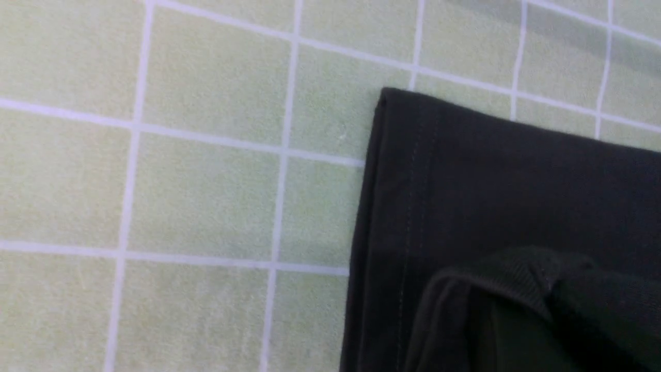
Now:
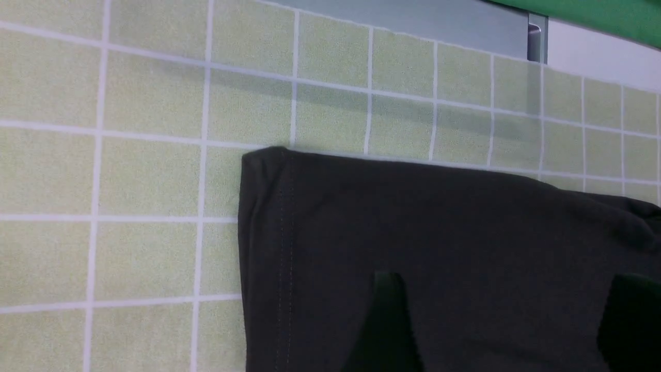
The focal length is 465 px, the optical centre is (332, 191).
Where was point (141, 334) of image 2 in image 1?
[191, 307]
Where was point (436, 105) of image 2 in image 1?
[610, 33]
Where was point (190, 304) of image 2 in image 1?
[264, 272]
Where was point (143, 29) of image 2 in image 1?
out of view
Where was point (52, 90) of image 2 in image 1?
out of view
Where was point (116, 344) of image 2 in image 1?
[154, 320]
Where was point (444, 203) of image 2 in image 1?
[618, 169]
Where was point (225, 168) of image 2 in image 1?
[325, 81]
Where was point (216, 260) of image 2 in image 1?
[304, 211]
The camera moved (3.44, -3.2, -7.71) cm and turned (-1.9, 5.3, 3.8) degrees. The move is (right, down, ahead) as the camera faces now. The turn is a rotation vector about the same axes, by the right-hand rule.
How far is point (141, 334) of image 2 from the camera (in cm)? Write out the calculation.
In image 1: (191, 307)
Lens distortion: small
With the camera's turn undone = (191, 307) rotated by (1.9, -5.3, -3.8) degrees = (152, 305)
Disparity in y = 305 - 334 = -29 px
Pixels from centre = 305 - 191 = 114 px
Depth = (focal length · move down - pixels from centre · move ahead) / disparity = (465 · (-3.2) - 114 · (-7.71)) / (-29) = (-1488 - (-878.94)) / (-29) = -609.06 / (-29) = 21.0 cm
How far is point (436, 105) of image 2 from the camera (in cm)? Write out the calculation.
In image 1: (610, 33)
Lens distortion: small
With the camera's turn undone = (610, 33) rotated by (1.9, -5.3, -3.8) degrees = (547, 8)
Disparity in x = 547 - 436 = 111 px
Pixels from centre = 547 - 332 = 215 px
Depth = (focal length · move right - pixels from centre · move ahead) / disparity = (465 · 3.44 - 215 · (-7.71)) / 111 = (1599.6 - (-1657.65)) / 111 = 3257.25 / 111 = 29.3 cm
